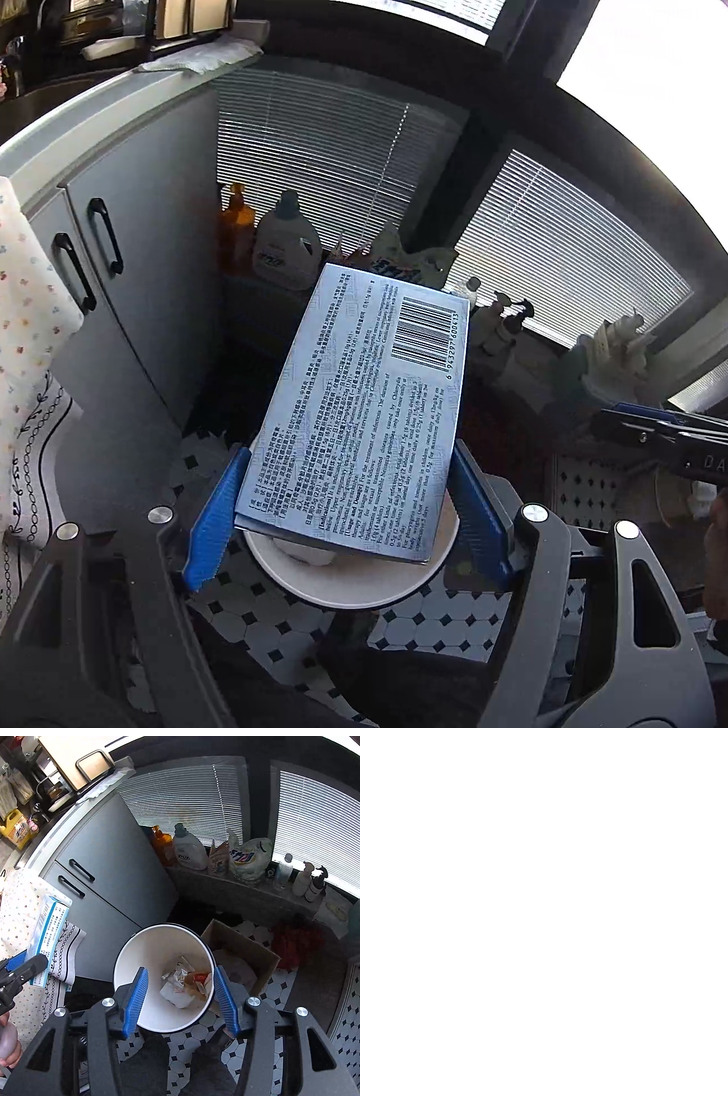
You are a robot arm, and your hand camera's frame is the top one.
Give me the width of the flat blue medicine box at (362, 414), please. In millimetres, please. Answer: Something like 62 mm.
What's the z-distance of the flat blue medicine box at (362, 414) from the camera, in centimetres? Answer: About 10.8 cm.
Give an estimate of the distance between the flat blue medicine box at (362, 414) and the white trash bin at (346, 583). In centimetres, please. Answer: ~35.4 cm
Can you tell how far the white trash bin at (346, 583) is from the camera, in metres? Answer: 0.354 m or so.
